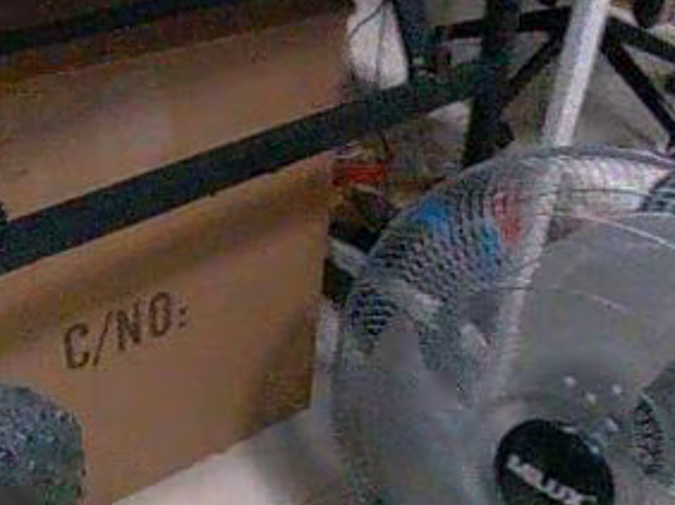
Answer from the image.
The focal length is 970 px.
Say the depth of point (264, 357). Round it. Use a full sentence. The distance from the camera to point (264, 357) is 112 cm.
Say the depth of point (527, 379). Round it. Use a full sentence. The distance from the camera to point (527, 379) is 77 cm.
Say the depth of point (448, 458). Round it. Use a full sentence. The distance from the camera to point (448, 458) is 82 cm.
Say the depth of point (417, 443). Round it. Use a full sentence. The distance from the camera to point (417, 443) is 85 cm.
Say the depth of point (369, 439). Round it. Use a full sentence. The distance from the camera to point (369, 439) is 89 cm.
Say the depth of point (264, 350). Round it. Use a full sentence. The distance from the camera to point (264, 350) is 112 cm.
